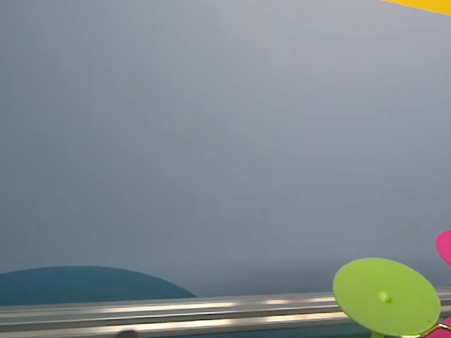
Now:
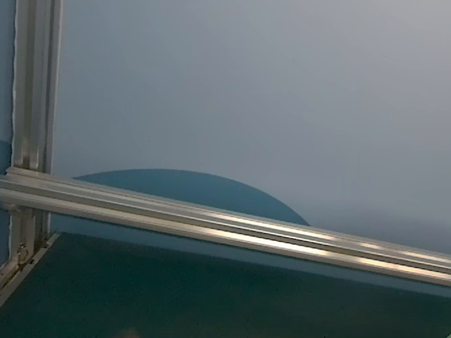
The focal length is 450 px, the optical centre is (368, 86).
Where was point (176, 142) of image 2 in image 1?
[18, 239]
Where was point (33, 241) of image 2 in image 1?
out of view
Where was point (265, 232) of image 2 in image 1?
[139, 316]
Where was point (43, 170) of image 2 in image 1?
out of view
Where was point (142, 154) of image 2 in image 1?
out of view
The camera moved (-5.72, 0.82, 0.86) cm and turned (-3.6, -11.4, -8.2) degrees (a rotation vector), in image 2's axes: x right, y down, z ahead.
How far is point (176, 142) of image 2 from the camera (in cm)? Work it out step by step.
Same point in image 1: (18, 239)
Lens distortion: small, but non-square pixels can throw off triangulation
Depth ≈ 59.2 cm
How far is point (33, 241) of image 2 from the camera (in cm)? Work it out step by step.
Same point in image 1: out of view, so can't triangulate
Depth ≈ 57.0 cm
